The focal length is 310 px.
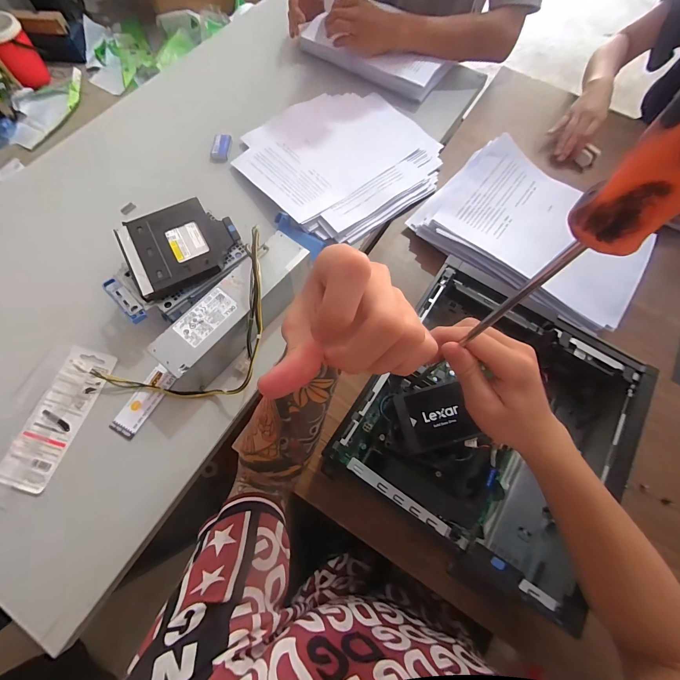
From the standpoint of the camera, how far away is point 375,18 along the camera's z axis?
2.080ft

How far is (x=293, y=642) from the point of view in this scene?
235 mm

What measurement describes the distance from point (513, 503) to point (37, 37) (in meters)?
3.02

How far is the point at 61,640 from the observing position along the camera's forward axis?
0.35 m

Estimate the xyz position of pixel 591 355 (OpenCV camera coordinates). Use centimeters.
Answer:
(31.7, 2.0, 39.8)

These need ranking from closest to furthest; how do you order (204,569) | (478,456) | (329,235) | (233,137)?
1. (204,569)
2. (478,456)
3. (329,235)
4. (233,137)

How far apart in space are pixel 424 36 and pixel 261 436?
84.1 cm

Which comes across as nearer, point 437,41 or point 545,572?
point 545,572

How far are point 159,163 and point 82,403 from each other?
445 mm

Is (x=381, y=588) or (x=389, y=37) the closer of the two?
(x=381, y=588)

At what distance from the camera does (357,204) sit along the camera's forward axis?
544 mm

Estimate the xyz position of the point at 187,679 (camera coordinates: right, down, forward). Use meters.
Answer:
(-0.091, 0.202, 0.188)

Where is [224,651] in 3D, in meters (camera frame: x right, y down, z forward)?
(-0.075, 0.204, 0.206)

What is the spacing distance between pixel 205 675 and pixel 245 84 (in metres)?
0.91

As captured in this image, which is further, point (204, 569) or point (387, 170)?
point (387, 170)

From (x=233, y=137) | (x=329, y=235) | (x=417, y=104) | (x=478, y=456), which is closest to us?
(x=478, y=456)

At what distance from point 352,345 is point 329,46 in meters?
0.83

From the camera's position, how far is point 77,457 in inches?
16.21

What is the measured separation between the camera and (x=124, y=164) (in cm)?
57.2

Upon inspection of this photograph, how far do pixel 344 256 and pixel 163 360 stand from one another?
33.4 centimetres

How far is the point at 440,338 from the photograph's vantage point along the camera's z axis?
25.8 centimetres

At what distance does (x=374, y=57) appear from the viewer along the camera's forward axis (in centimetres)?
66.8

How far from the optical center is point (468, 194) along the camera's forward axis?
51.4cm
